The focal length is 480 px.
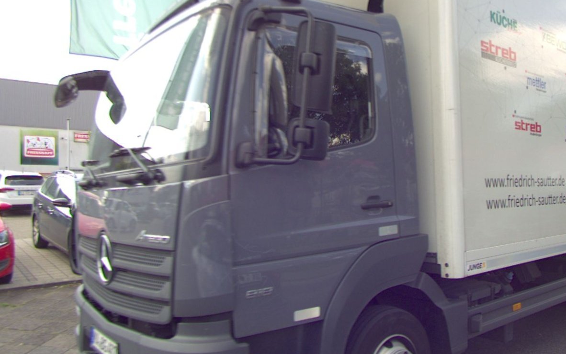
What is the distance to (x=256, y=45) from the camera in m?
2.44

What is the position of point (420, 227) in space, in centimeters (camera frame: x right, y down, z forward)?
(94, 33, 321)

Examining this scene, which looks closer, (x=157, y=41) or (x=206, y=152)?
(x=206, y=152)

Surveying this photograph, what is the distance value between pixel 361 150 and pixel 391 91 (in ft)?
1.48

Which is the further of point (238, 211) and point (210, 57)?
point (210, 57)

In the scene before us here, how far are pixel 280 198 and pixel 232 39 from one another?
2.53 ft

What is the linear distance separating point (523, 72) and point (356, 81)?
145 cm

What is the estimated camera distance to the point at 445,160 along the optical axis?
307 centimetres

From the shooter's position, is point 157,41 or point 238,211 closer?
point 238,211

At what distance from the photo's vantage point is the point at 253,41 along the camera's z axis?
2.36 metres

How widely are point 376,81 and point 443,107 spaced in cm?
55

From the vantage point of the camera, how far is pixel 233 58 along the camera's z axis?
2315 millimetres

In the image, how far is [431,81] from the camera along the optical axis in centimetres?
314

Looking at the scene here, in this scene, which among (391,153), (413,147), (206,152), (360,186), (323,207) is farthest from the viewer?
(413,147)

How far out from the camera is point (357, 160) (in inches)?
107

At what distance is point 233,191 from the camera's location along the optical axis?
88.2 inches

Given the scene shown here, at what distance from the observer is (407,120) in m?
2.95

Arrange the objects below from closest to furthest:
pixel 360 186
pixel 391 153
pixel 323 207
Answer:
pixel 323 207, pixel 360 186, pixel 391 153

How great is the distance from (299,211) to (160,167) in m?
0.72

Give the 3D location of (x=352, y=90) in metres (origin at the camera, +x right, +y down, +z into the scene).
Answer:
(0.46, -0.55, 3.13)

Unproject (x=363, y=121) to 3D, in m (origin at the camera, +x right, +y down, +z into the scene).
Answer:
(0.51, -0.34, 2.99)

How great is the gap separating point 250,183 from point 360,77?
1.21 m

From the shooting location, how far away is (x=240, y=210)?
224cm
